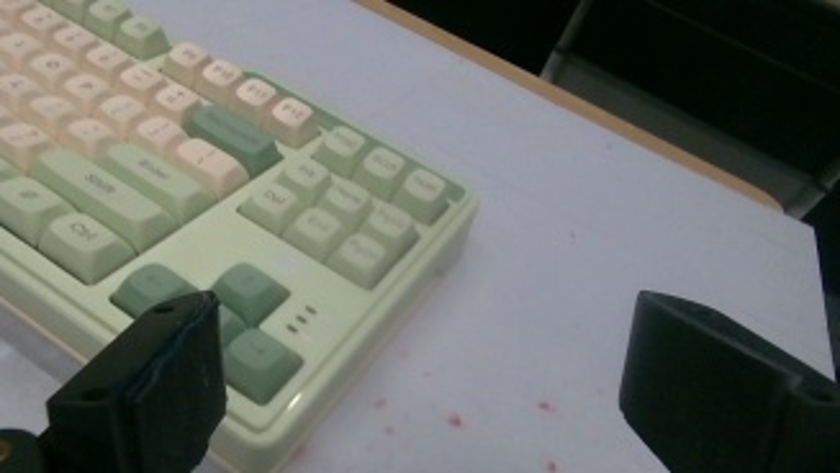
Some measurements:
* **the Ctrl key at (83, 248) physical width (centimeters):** 2.2
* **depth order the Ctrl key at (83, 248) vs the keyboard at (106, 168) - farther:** keyboard
